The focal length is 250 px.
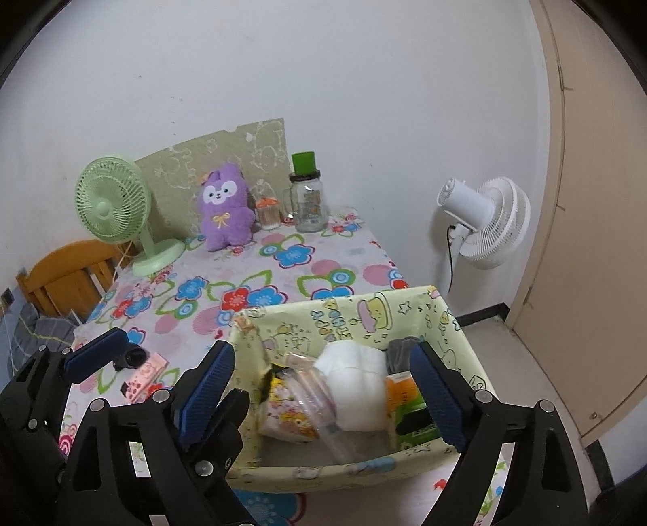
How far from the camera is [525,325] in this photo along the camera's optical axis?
0.950m

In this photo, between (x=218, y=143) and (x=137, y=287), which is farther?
(x=218, y=143)

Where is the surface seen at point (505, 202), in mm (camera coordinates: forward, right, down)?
(506, 488, -198)

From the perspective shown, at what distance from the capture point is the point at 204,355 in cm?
30.9

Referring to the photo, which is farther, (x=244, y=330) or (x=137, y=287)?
(x=137, y=287)

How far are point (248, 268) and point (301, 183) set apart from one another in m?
0.218

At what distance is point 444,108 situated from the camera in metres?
0.557

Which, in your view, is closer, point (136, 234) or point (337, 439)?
point (337, 439)

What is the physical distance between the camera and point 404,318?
0.239m

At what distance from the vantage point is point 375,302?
22.9 cm

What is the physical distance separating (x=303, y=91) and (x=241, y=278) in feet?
1.632

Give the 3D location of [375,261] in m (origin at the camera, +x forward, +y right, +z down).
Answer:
(0.455, 0.101, -0.029)

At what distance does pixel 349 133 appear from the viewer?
0.591 meters

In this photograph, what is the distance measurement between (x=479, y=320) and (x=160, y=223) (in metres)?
1.499

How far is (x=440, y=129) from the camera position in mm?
596

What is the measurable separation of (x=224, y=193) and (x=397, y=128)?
50.3 centimetres

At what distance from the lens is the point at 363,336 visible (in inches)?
9.72

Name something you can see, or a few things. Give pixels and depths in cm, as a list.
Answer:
- dark grey cloth (398, 352): 21.9 cm
- small orange-lidded jar (269, 215): 61.1 cm
- fabric storage box (344, 320): 23.6 cm
- purple plush toy (225, 211): 54.4 cm
- yellow cartoon pack (287, 417): 18.8 cm
- pink case (144, 376): 26.5 cm
